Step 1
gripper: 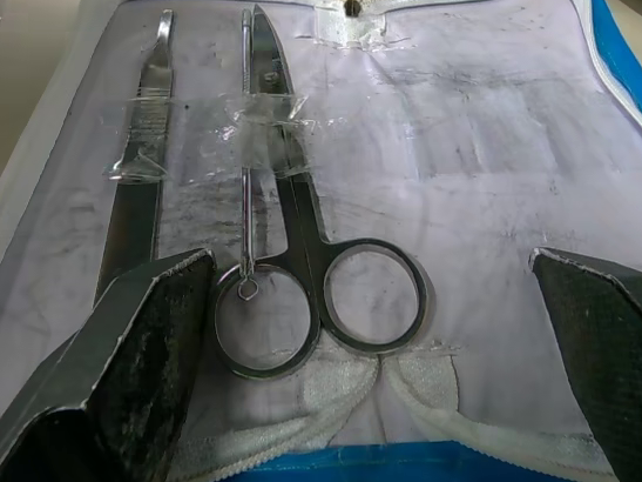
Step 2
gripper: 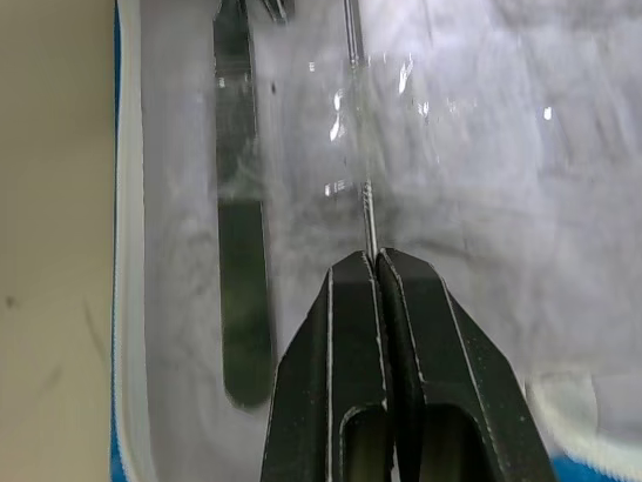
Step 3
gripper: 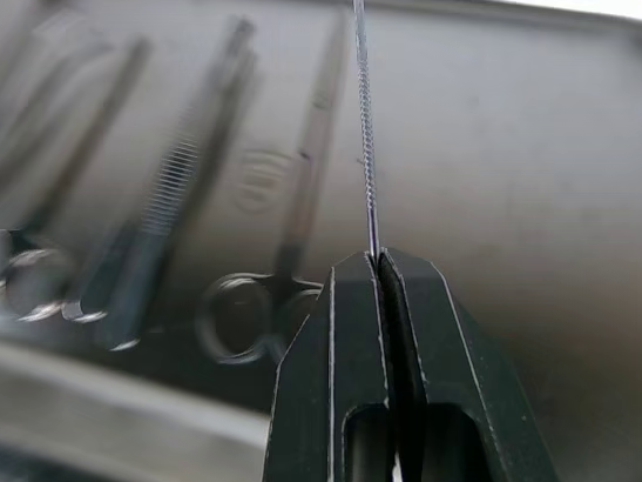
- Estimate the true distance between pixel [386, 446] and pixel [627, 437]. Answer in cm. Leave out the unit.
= 9.4
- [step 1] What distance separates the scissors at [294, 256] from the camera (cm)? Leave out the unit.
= 10.3
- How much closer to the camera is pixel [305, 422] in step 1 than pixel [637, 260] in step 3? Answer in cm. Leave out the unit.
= 5.1
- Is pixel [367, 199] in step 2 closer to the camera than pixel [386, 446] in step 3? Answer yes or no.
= No
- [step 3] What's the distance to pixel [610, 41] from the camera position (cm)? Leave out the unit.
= 16.2
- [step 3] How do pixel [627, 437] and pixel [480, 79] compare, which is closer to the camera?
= pixel [627, 437]
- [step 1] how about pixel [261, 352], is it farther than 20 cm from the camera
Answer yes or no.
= No
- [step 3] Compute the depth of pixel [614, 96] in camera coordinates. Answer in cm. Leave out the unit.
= 15.6
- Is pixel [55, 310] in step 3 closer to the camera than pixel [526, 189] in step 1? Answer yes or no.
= No
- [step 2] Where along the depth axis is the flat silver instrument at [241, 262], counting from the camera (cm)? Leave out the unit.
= 10.5
